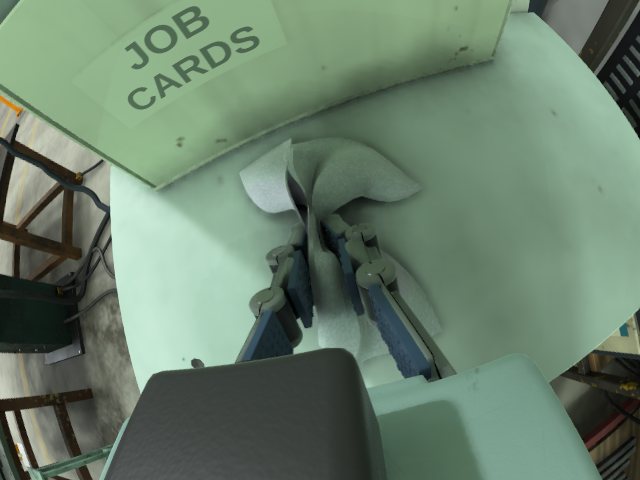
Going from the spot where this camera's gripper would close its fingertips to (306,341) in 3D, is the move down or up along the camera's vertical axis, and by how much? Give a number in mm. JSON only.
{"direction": "down", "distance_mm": 64}

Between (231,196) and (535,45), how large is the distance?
14.02 inches

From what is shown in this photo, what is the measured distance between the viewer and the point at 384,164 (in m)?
0.195

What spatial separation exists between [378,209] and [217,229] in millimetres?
124

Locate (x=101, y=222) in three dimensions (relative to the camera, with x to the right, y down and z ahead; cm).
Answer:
(-122.7, -9.8, 132.6)

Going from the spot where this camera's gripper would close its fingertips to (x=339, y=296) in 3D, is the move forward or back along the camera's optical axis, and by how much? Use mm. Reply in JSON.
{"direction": "back", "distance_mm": 34}

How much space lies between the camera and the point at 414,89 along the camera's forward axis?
0.717 ft

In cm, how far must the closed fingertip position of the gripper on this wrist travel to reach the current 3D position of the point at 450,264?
8.6

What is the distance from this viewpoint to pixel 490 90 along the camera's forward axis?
0.675ft

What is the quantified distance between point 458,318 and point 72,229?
197.2cm

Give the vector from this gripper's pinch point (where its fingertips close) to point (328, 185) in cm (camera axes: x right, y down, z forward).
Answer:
(0.3, -3.7, 0.3)

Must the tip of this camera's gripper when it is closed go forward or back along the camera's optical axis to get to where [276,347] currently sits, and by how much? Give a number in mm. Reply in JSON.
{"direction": "back", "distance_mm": 68}

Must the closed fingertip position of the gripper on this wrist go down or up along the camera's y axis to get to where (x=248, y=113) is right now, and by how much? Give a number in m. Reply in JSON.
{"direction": "up", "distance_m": 0.099}

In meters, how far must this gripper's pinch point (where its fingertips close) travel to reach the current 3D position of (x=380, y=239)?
0.045

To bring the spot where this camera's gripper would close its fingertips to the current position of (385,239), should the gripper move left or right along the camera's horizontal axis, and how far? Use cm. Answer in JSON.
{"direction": "right", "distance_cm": 4.2}

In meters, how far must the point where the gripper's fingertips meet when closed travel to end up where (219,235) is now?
0.093

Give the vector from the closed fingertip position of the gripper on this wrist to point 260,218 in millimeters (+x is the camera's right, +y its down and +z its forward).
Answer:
(-47, -20, 43)

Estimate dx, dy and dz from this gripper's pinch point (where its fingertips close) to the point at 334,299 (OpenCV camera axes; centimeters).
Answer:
(0.5, 2.4, -3.5)

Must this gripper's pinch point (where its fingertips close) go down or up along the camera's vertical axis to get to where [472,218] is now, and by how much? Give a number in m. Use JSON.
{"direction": "up", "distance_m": 0.019}

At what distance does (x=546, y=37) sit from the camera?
0.686 ft
